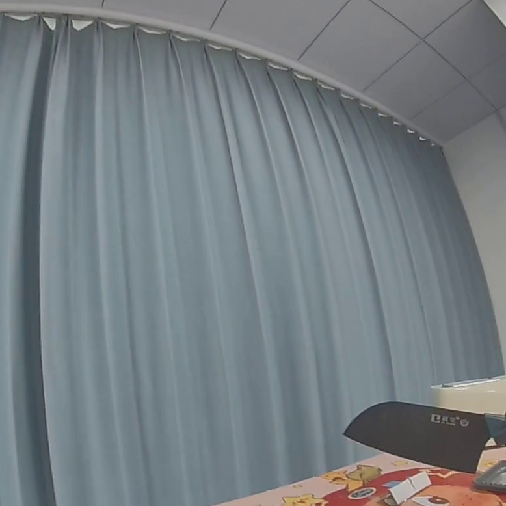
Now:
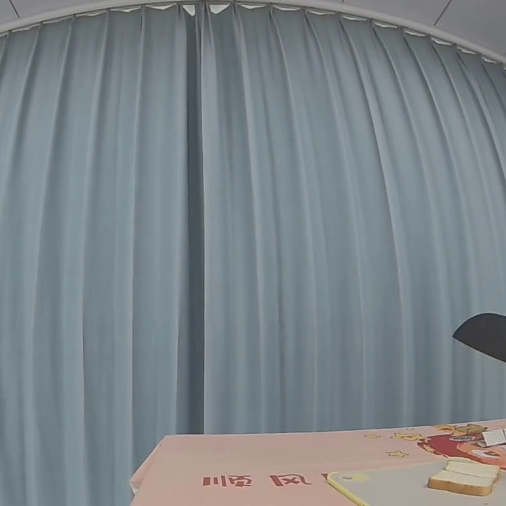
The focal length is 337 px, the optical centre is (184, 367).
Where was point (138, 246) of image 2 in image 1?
out of view
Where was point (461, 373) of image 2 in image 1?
[330, 402]
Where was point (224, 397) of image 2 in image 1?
[76, 465]
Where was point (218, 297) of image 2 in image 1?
[58, 346]
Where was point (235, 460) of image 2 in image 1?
out of view
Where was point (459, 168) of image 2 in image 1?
[316, 199]
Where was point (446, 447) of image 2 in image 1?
out of view
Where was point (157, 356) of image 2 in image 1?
out of view
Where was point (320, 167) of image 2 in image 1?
[173, 196]
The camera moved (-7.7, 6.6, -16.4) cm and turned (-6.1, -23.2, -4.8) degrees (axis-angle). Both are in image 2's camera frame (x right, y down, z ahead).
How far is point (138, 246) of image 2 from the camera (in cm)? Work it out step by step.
Same point in image 1: out of view, so can't triangulate
Depth ≈ 121.7 cm
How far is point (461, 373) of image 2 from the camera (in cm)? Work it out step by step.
Same point in image 1: (330, 402)
Lens distortion: too large to triangulate
Depth ≈ 117.1 cm
